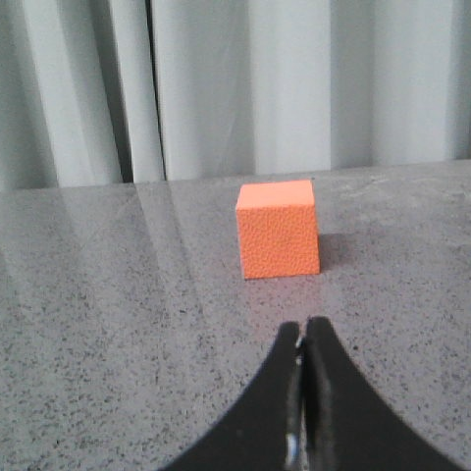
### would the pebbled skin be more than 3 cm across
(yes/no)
Yes.

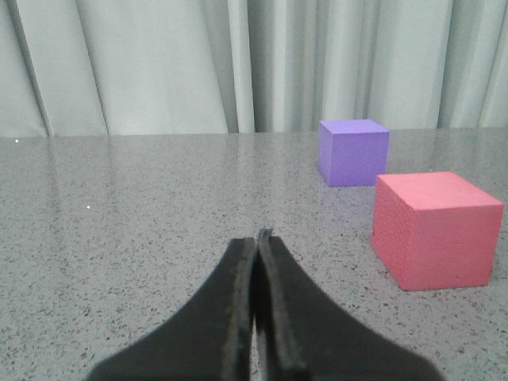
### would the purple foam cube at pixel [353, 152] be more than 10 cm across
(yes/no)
No.

